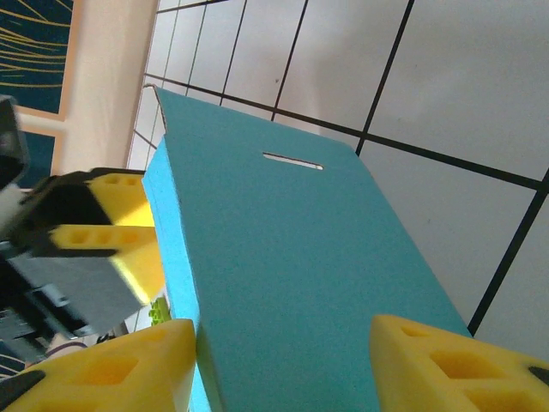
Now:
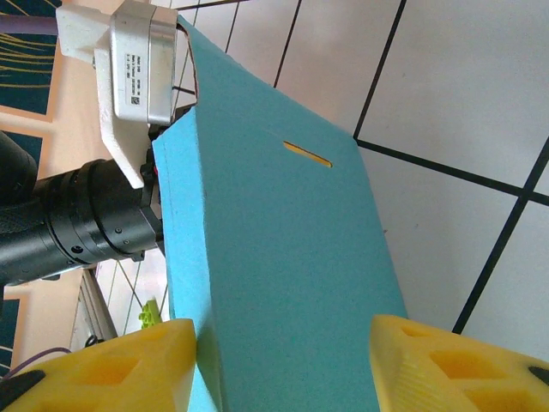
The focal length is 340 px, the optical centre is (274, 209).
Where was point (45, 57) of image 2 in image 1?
[58, 56]
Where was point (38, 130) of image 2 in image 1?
[50, 129]
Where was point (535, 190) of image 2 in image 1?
out of view
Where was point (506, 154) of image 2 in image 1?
[523, 146]
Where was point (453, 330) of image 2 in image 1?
[468, 326]
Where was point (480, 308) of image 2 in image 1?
[496, 306]
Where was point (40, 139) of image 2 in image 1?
[53, 138]
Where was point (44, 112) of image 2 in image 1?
[56, 111]
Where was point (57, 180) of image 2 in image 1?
moved
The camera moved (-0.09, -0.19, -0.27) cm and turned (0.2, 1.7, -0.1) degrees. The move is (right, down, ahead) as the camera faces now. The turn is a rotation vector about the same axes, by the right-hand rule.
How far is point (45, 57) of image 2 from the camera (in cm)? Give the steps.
In image 1: (58, 56)
Lens distortion: small
With the camera's turn undone = (58, 56) rotated by (-0.2, -1.7, 0.1) degrees = (44, 54)
Parallax in y = 54 − 57 = -3 px, too small to triangulate
Estimated depth ≈ 58.4 cm
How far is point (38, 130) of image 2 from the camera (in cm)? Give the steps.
In image 1: (50, 129)
Lens distortion: small
With the camera's turn undone = (50, 129) rotated by (-0.2, -1.7, 0.1) degrees = (36, 128)
Parallax in x = 36 − 38 = -2 px, too small to triangulate
Estimated depth ≈ 61.7 cm
